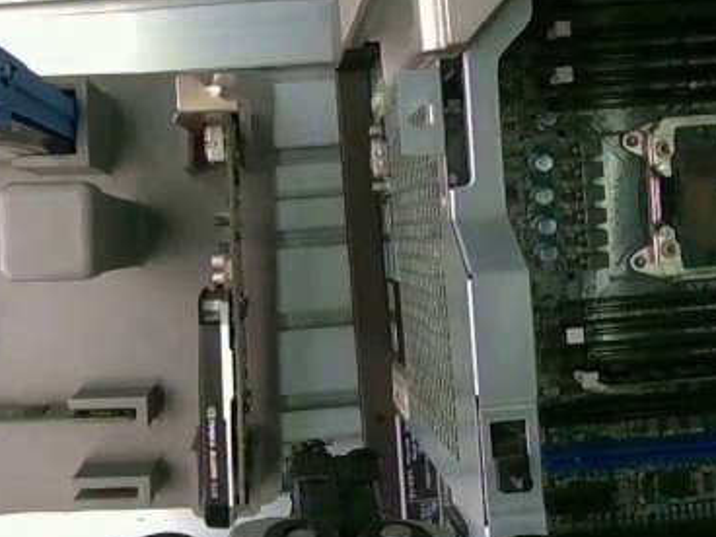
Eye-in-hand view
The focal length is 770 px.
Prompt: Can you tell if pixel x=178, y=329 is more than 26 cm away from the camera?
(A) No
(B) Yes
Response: B

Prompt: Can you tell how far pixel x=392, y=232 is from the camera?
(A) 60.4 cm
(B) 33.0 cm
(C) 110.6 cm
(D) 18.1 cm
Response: B

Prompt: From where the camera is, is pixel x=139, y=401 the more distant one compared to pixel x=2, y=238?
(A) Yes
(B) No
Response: A

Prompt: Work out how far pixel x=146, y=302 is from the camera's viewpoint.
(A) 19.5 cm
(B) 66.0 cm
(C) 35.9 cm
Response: C

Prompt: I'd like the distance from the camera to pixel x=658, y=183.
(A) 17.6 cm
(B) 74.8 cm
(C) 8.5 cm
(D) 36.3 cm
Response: D

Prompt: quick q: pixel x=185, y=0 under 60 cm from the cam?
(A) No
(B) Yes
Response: B

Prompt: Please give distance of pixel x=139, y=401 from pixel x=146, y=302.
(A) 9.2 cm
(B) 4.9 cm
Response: B

